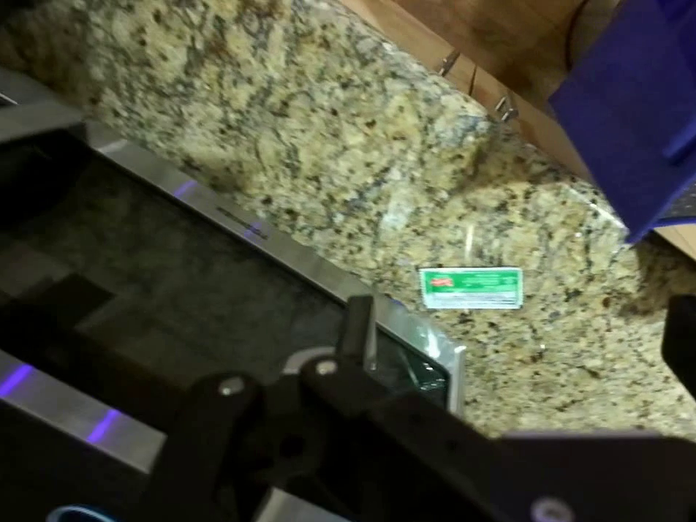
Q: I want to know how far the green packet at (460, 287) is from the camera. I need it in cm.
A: 50.3
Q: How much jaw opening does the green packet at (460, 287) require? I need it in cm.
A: 4.0
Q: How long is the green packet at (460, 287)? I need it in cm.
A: 9.4
